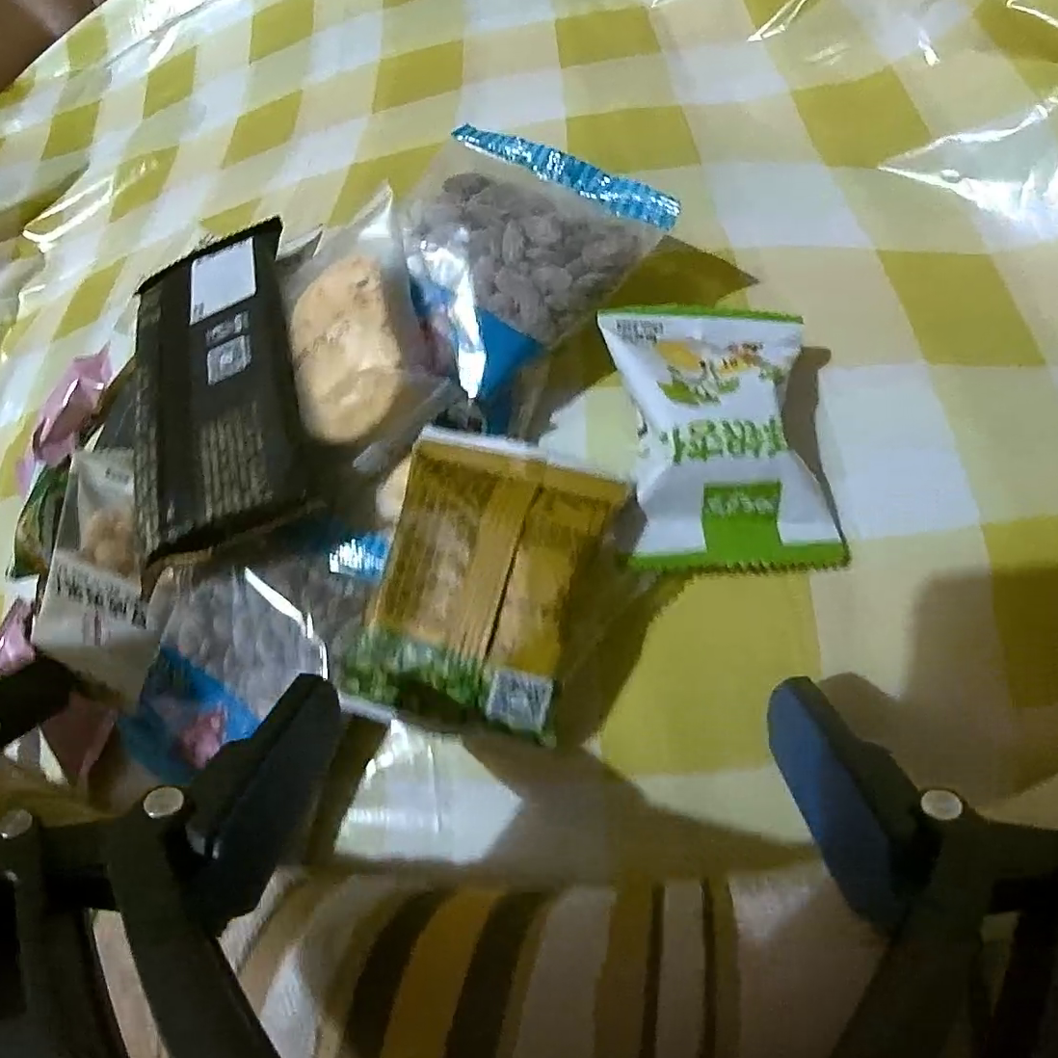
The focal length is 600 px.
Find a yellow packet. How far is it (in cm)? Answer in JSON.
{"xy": [489, 577], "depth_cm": 12.6}
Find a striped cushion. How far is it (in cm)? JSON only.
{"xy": [546, 982], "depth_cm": 8.0}
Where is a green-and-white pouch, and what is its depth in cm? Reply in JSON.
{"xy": [729, 442], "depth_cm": 13.3}
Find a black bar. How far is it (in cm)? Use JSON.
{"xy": [214, 394], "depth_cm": 14.8}
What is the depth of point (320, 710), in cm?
10.1
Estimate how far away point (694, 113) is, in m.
0.22
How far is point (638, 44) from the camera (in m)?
0.25
